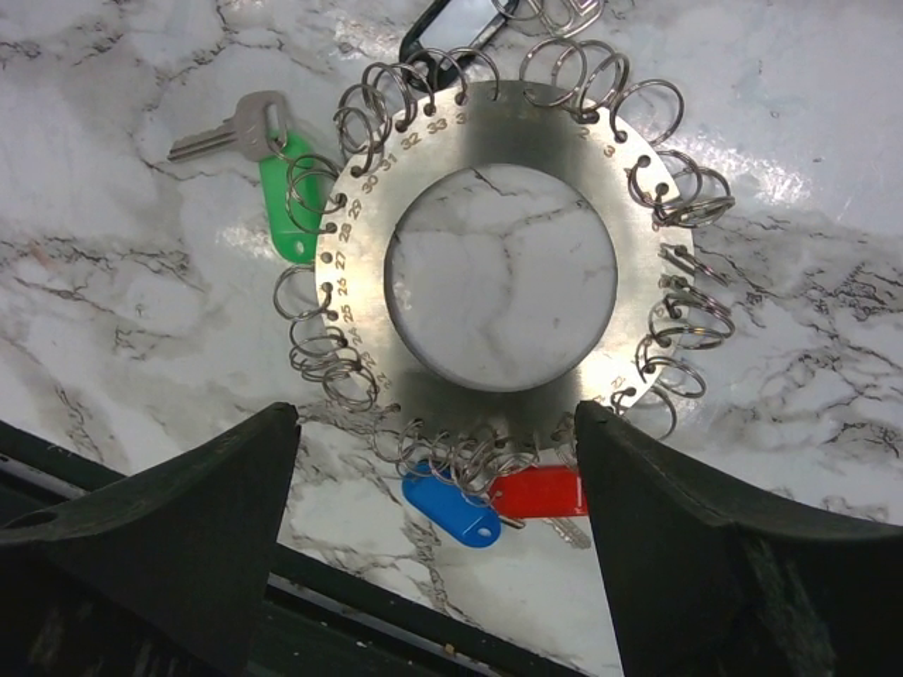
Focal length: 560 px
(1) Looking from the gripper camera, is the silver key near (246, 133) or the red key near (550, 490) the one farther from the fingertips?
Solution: The silver key.
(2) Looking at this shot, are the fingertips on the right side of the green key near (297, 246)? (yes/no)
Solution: Yes.
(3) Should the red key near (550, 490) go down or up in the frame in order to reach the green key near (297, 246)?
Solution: Up.
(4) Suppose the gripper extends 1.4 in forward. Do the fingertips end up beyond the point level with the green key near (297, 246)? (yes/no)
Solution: No.
